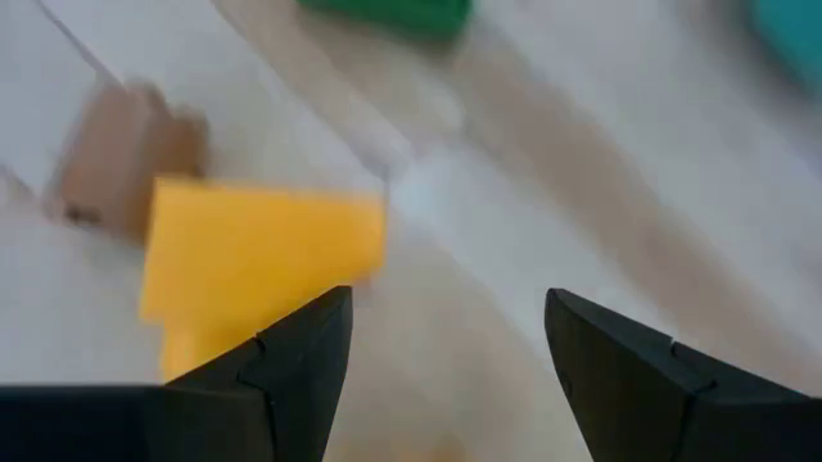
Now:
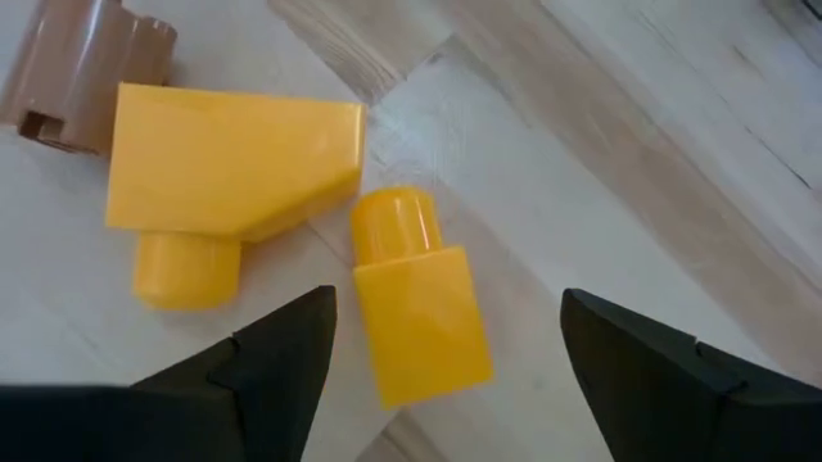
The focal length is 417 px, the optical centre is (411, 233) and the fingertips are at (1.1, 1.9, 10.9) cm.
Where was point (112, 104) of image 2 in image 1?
[150, 197]
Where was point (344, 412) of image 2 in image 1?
out of view
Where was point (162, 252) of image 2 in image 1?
[189, 344]
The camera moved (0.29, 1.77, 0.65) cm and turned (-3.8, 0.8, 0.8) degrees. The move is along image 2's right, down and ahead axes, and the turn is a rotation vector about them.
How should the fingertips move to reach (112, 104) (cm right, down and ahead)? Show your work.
In image 1: (150, 197)
Lens distortion: small
Without the rotation = (150, 197) rotated by (3.8, -0.8, -0.8) degrees = (139, 172)
Parallax in y = 172 - 104 = 68 px
Pixels from centre = 172 - 233 = -61 px
Depth = (focal length * move down - pixels from centre * move ahead) / parallax = (417 * 1.77 - (-61) * 0.65) / 68 = (738.09 - (-39.65)) / 68 = 777.74 / 68 = 11.4 cm
Right of the camera = (x - centre x) * depth / focal length = (112 - 411) * 11.4 / 417 = -8.2 cm
Down from the camera = (y - centre y) * depth / focal length = (104 - 233) * 11.4 / 417 = -3.5 cm
Offset = (right, down, depth) - fingertips = (-8.2, -3.5, 11.4) - (1.1, 1.9, 10.9) = (-9.3, -5.4, 0.5) cm
If I closed now, would that point be between the fingertips? no
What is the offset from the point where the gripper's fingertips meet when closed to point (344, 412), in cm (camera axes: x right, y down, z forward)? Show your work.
In image 1: out of view, so can't triangulate
Depth ~ 13.7 cm
Right of the camera = (x - centre x) * depth / focal length = (344 - 411) * 13.7 / 417 = -2.2 cm
Down from the camera = (y - centre y) * depth / focal length = (412 - 233) * 13.7 / 417 = 5.9 cm
Offset = (right, down, depth) - fingertips = (-2.2, 5.9, 13.7) - (1.1, 1.9, 10.9) = (-3.3, 4.0, 2.8) cm
If I closed now, would that point be between the fingertips? no
